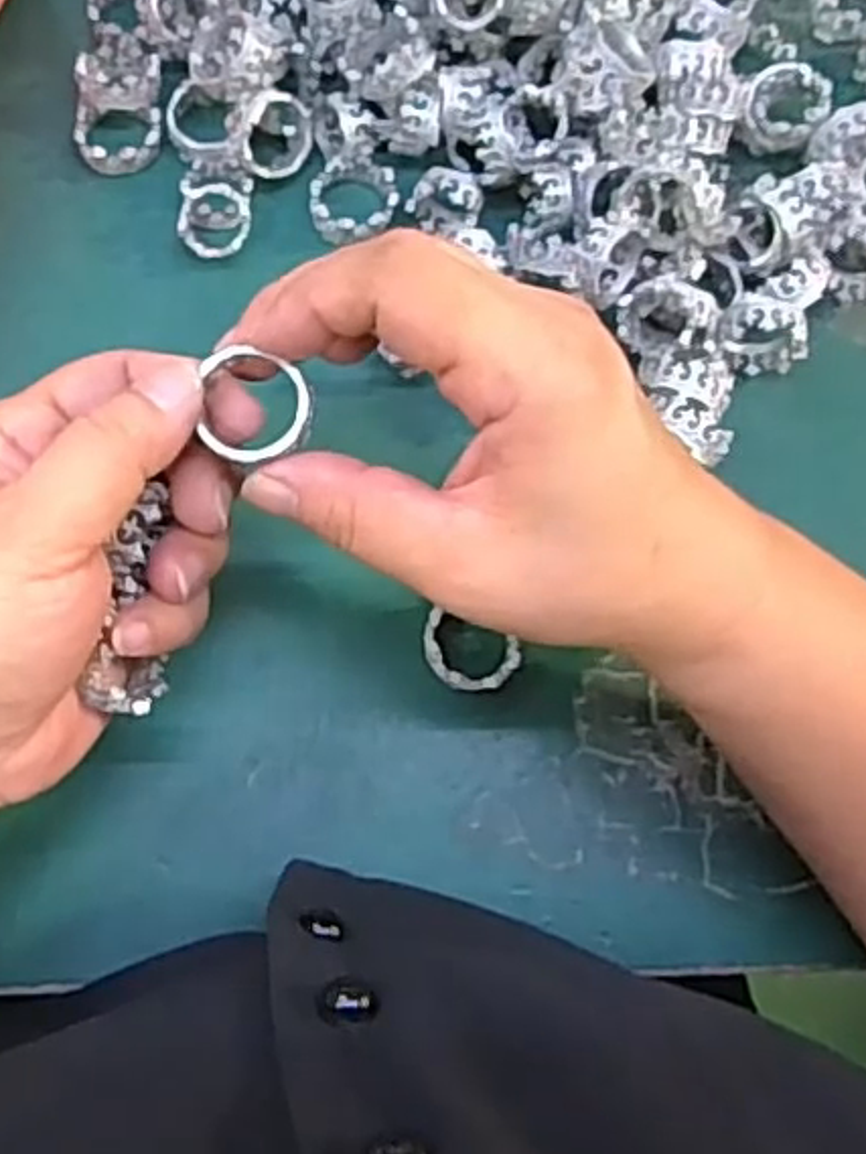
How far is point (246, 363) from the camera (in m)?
0.26
